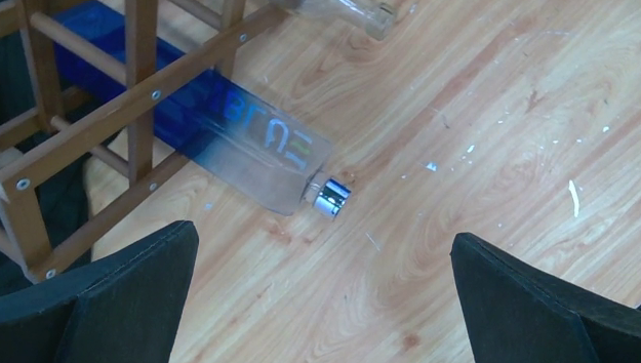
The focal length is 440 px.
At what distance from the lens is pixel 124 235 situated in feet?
1.58

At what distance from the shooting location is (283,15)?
468 mm

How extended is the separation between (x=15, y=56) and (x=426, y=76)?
41.0 cm

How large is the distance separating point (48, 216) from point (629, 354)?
51.5 cm

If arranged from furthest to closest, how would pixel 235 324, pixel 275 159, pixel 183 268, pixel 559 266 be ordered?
pixel 235 324 → pixel 559 266 → pixel 275 159 → pixel 183 268

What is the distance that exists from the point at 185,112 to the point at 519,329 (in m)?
0.32

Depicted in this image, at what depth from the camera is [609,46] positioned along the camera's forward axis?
0.41 meters

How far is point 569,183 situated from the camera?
1.368 ft

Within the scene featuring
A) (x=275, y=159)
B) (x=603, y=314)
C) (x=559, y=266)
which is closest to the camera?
(x=603, y=314)

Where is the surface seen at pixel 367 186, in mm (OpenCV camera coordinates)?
(47, 5, 445)

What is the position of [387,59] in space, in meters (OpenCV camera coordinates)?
(0.067, -0.123, 0.445)

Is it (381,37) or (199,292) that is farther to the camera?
(199,292)

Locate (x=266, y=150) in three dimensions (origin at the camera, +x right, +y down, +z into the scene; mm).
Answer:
(-44, -26, 362)

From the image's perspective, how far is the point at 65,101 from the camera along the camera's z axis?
41.7 cm

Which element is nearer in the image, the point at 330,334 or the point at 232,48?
the point at 232,48

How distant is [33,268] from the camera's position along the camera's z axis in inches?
12.20

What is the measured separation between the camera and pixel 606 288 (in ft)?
1.34

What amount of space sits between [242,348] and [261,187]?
0.628 feet

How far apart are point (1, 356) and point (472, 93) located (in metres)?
0.43

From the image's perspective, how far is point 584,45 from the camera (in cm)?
41.8

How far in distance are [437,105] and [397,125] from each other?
0.04m

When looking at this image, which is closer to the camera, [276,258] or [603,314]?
[603,314]

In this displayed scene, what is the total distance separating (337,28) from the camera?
17.86 inches
